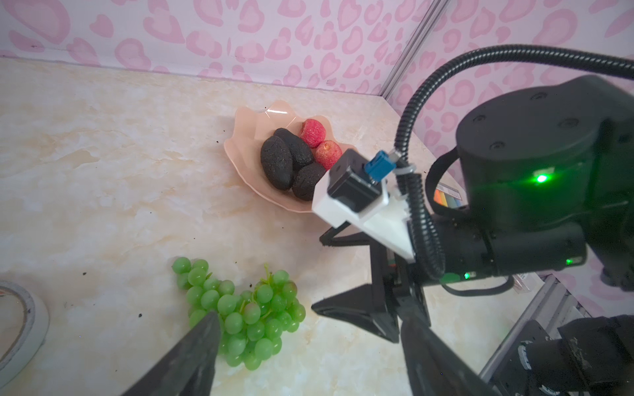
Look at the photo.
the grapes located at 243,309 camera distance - 227 mm
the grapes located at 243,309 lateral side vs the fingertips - left
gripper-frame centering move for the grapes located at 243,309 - left by 66 mm; down by 110 mm
